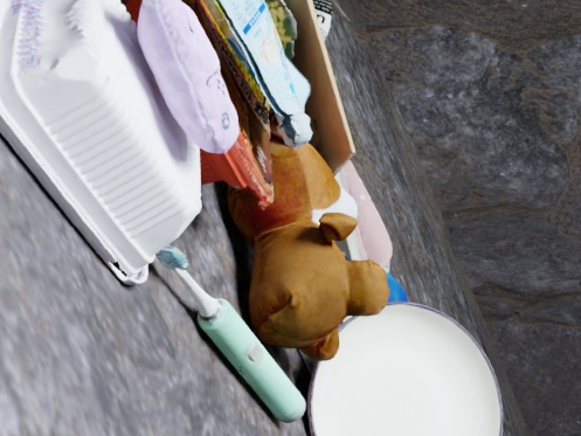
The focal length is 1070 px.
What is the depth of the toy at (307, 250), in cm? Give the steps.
Edge pixels: (274, 140), (358, 316)
True size ≈ 16.1 cm
Apparent size = √((358 − 274)² + (316 − 140)²) = 195 px
Distance from the camera = focal length × true size ÷ apparent size = 1070 × 16.1 ÷ 195 = 88.3 cm
